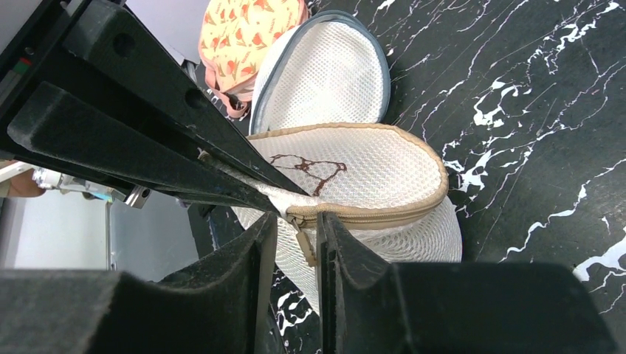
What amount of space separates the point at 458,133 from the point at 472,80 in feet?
0.160

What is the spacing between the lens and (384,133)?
225mm

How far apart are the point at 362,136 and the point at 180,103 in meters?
0.129

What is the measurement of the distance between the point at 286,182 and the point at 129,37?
0.090m

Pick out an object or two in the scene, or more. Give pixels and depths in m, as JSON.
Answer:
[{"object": "zipper", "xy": [369, 216], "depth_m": 0.154}, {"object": "laundry bag", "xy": [354, 169], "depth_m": 0.202}]

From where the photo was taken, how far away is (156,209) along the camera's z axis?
0.715m

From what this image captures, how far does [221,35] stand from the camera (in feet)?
1.950

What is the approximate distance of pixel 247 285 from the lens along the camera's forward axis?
0.086m

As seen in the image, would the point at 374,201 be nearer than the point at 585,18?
Yes

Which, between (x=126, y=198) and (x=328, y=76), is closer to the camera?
(x=126, y=198)

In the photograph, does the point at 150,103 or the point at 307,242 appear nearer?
the point at 150,103

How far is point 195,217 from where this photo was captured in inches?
22.83

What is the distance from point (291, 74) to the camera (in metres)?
0.364

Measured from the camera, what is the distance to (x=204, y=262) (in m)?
0.090

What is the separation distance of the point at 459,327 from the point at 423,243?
0.174 m

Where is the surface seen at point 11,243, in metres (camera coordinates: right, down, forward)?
(-1.368, 0.285, 1.435)

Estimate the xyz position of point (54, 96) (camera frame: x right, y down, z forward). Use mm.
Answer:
(-82, -27, 101)

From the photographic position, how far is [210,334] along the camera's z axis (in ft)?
0.189
